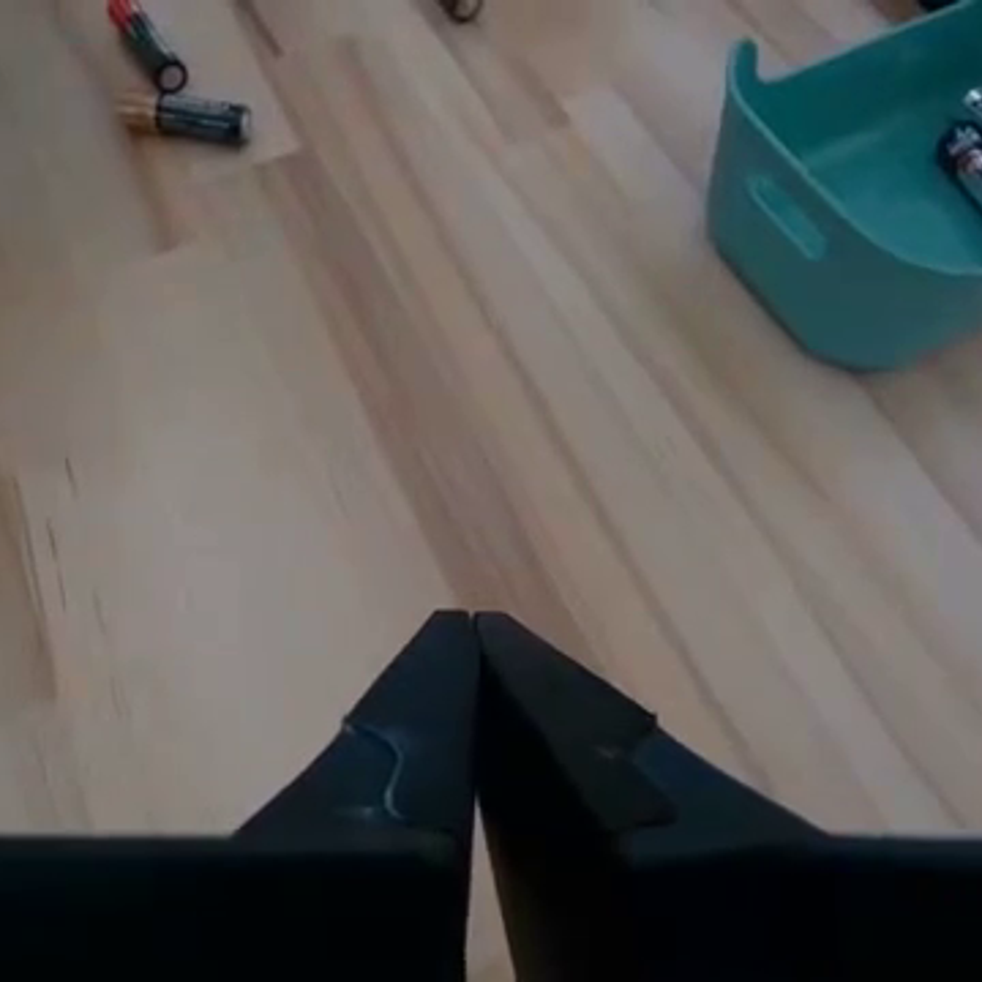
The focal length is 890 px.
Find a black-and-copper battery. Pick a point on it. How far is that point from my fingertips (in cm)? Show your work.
Where the fingertips would meet: pixel (461, 649), depth ≈ 10.9 cm
Black-and-copper battery: pixel (211, 121), depth ≈ 32.3 cm
Forward = object depth − fingertip depth = 32.3 − 10.9 = 21.4 cm
Right of the fingertips ≈ -7.0 cm
Down from the fingertips ≈ -15.6 cm
Distance = √(forward² + right² + down²) = √(21.4² + (-7.0)² + (-15.6)²) = 27.4 cm
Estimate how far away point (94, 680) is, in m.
0.243
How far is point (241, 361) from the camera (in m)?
0.287
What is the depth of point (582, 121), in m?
0.327
